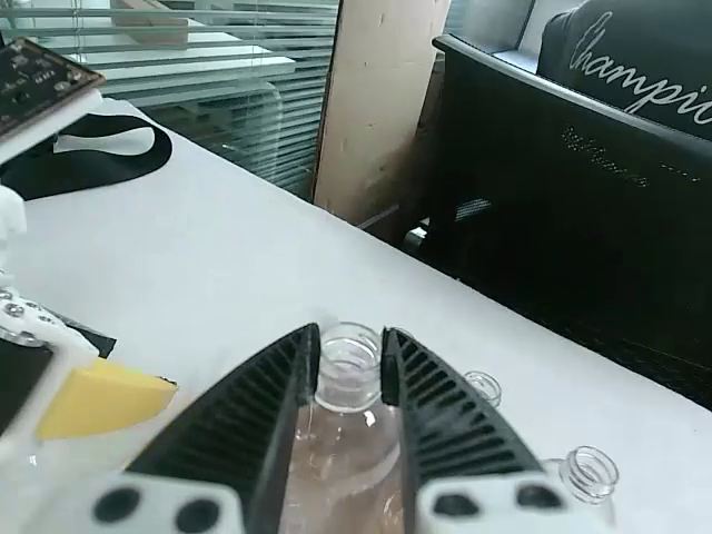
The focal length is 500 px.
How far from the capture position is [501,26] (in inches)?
72.92

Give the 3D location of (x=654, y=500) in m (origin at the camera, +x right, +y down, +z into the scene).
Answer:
(0.194, 0.156, 0.337)

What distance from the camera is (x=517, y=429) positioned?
362 mm

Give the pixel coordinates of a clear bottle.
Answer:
(344, 383)

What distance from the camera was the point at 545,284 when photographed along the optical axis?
2.111ft

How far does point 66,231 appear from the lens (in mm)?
446

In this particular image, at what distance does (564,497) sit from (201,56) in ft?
3.326

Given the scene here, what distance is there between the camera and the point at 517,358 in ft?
1.409

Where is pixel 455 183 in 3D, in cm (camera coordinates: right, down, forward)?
(11.8, -11.2, 66.2)

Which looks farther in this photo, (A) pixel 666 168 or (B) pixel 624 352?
(B) pixel 624 352

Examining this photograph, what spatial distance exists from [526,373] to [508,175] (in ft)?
0.852

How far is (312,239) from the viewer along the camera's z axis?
522mm

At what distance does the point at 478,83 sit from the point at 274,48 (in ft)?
2.181

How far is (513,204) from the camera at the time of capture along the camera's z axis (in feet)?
1.992

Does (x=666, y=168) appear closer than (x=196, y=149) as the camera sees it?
Yes

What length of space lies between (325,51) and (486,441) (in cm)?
120.9

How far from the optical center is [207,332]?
38.0 cm

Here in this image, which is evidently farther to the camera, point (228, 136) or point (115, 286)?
point (228, 136)
